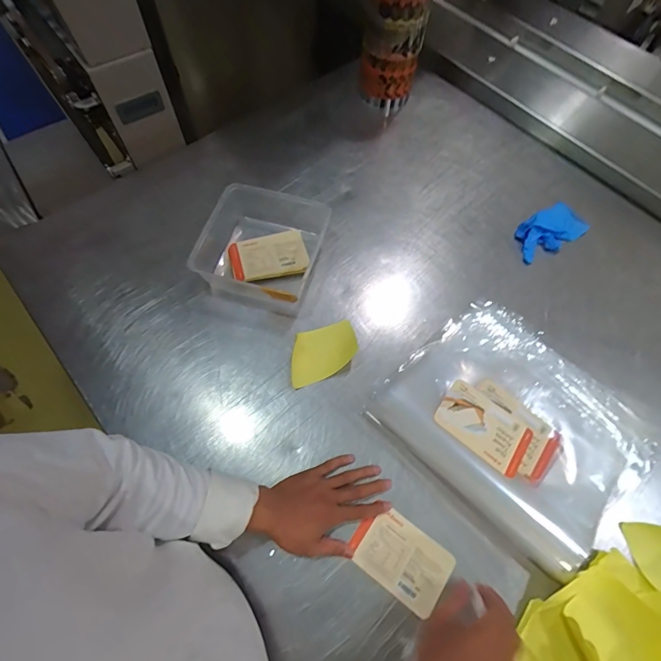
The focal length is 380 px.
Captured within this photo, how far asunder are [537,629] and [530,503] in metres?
0.151

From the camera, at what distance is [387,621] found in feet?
1.567

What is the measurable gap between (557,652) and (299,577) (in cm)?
32.7

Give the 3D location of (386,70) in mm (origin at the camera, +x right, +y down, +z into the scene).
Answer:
(115, -531, 783)

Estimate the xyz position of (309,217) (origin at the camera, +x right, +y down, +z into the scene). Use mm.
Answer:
(-40, -221, 745)

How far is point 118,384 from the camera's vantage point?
0.591 meters

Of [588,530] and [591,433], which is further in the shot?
[591,433]

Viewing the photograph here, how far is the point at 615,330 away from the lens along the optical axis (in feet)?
2.136

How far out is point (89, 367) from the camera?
599mm

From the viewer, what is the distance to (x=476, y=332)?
0.616 m

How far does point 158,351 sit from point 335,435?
0.312 metres

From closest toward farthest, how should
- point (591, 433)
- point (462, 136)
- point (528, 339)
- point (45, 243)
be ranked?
point (591, 433) → point (528, 339) → point (45, 243) → point (462, 136)

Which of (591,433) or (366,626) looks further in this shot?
(591,433)

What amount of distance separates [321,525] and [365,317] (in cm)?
32.8

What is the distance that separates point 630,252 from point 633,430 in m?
0.353

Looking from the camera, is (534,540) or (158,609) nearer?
(158,609)

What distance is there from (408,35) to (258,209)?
43.7 cm

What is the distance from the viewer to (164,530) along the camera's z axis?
406mm

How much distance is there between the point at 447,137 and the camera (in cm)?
82.6

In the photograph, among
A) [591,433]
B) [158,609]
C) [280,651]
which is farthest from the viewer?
[591,433]

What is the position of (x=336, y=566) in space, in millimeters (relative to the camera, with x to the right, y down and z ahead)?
(8, 308, 498)

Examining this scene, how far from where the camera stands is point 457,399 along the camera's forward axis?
1.833ft

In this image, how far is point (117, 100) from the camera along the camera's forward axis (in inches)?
30.62
